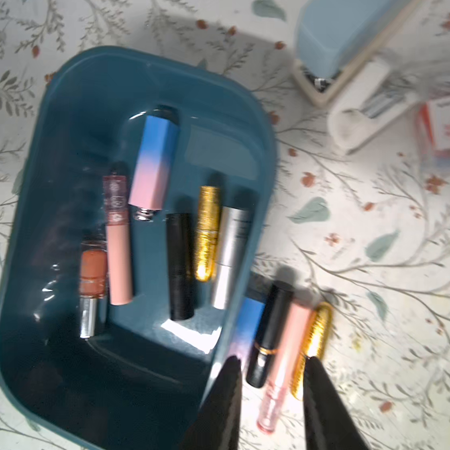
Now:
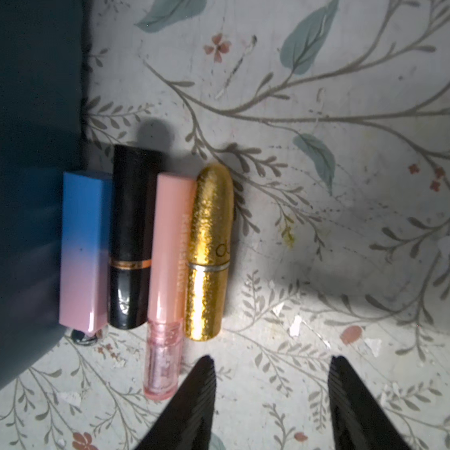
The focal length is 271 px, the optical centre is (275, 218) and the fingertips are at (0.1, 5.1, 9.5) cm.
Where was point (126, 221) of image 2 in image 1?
[270, 326]
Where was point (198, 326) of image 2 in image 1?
[300, 390]
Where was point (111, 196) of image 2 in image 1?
[264, 310]
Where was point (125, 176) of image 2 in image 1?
[274, 302]
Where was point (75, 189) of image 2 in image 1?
[248, 305]
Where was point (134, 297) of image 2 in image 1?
[264, 369]
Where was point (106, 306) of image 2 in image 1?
[246, 371]
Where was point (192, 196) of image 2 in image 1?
[309, 319]
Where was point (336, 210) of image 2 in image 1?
[385, 334]
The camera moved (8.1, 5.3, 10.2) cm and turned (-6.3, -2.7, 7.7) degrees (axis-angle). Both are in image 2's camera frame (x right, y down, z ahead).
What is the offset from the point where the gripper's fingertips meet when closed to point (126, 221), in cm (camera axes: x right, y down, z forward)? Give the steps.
In image 1: (270, 326)
Lens distortion: small
With the camera's turn undone = (270, 326) rotated by (6.3, 2.7, -7.7) degrees = (295, 292)
Parallax in x = 295 - 126 = 169 px
Pixels from centre = 295 - 275 = 20 px
Depth = (focal length * move right - pixels from centre * move ahead) / parallax = (271 * 8.1 - 20 * 10.2) / 169 = (2195.1 - 204) / 169 = 1991.1 / 169 = 11.8 cm
Right of the camera = (x - centre x) * depth / focal length = (126 - 275) * 11.8 / 271 = -6.5 cm
Down from the camera = (y - centre y) * depth / focal length = (221 - 218) * 11.8 / 271 = 0.1 cm
From the fingertips = (right, down, depth) - fingertips = (-6.5, 0.1, 11.8) - (0.1, 5.1, 9.5) = (-6.6, -5.0, 2.3) cm
Between the fingers? no
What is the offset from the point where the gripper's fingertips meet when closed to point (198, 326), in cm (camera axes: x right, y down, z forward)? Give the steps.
In image 1: (300, 390)
Lens distortion: small
With the camera's turn undone = (300, 390) rotated by (6.3, 2.7, -7.7) degrees = (331, 347)
Parallax in x = 331 - 198 = 133 px
Pixels from centre = 331 - 275 = 56 px
Depth = (focal length * move right - pixels from centre * move ahead) / parallax = (271 * 8.1 - 56 * 10.2) / 133 = (2195.1 - 571.2) / 133 = 1623.9 / 133 = 12.2 cm
Right of the camera ≈ -3.5 cm
Down from the camera ≈ 4.6 cm
From the fingertips = (right, down, depth) - fingertips = (-3.5, 4.6, 12.2) - (0.1, 5.1, 9.5) = (-3.6, -0.5, 2.7) cm
Between the fingers? no
